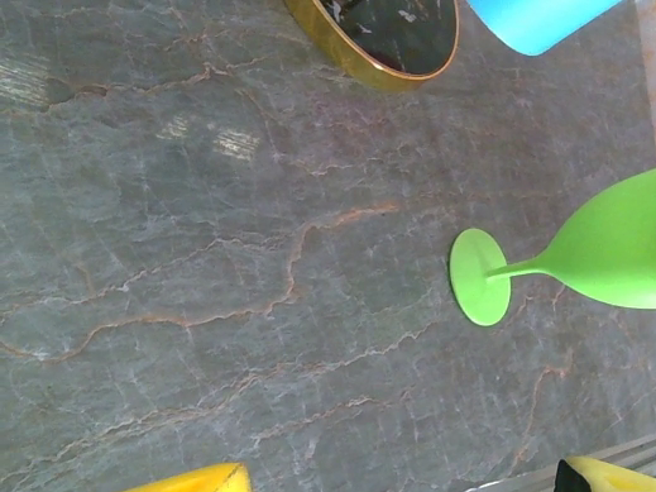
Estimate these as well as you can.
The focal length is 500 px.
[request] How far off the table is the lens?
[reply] 9.1 inches
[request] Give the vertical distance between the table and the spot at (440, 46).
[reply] 0.8 inches
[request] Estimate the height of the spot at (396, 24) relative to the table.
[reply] 0.8 inches
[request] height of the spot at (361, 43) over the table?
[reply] 0.8 inches
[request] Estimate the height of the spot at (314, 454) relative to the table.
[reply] 0.0 inches
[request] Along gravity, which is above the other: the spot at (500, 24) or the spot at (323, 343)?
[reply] the spot at (500, 24)
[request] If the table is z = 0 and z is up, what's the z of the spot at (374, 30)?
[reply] 0.8 inches
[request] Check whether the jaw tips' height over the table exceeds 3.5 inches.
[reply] yep
